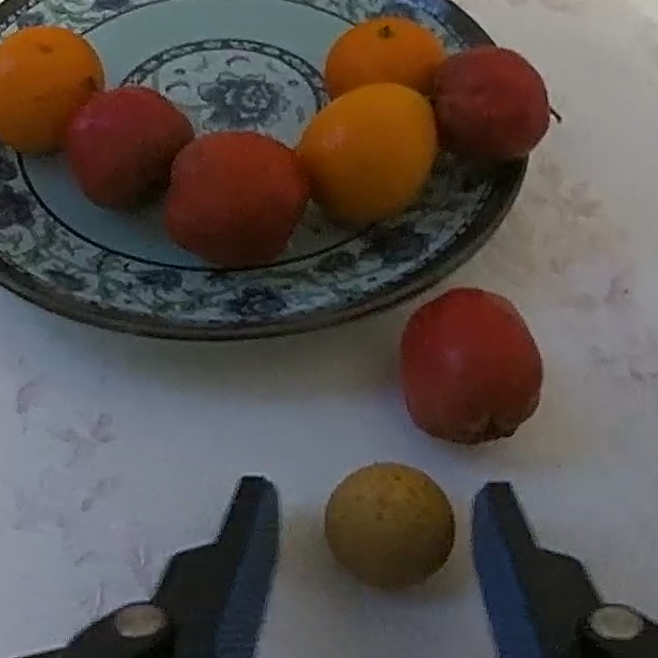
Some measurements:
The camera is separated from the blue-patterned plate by 20 centimetres.
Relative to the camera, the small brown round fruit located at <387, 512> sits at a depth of 12 centimetres.
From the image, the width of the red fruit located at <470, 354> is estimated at 3 centimetres.
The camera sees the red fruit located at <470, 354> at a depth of 13 centimetres.
